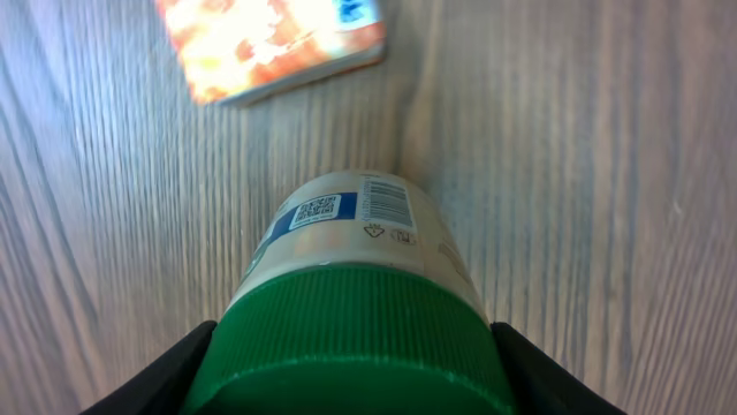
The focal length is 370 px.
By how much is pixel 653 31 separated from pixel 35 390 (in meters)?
0.35

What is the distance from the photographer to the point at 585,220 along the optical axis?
0.18 m

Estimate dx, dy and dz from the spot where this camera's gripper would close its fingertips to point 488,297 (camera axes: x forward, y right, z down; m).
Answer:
(0.094, 0.063, 0.012)

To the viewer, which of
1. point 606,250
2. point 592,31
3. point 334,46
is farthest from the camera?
point 606,250

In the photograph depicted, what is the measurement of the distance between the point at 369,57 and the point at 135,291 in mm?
162

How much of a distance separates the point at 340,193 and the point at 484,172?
3.68 inches

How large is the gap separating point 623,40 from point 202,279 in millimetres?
224

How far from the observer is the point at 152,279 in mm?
188

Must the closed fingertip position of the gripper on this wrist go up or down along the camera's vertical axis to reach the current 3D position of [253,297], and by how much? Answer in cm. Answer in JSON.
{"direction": "up", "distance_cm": 1.7}

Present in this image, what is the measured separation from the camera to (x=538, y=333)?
0.19m

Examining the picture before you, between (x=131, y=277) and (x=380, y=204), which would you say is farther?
(x=131, y=277)

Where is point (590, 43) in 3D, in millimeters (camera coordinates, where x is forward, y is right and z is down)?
(161, 98, -71)

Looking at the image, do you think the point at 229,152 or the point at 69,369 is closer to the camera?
the point at 229,152

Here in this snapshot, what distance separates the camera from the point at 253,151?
17.3 cm

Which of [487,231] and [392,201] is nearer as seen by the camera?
[392,201]

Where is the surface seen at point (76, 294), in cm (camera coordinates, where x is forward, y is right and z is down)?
(19.0, -14.8, 4.6)

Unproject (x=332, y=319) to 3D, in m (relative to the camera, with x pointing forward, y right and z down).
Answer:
(0.062, -0.005, 0.019)

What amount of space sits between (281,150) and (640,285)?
190 mm

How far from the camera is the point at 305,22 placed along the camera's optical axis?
0.431 feet

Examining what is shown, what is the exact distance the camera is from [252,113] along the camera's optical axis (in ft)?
0.55

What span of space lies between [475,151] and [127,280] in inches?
7.21

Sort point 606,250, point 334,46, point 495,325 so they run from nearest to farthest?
point 495,325 → point 334,46 → point 606,250

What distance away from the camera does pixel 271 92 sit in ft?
0.52

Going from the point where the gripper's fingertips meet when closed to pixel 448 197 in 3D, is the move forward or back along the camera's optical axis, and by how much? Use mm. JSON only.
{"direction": "forward", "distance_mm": 82}

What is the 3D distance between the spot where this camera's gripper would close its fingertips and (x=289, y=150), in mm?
104

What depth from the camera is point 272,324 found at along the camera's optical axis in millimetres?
64

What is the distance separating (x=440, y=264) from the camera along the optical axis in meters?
0.08
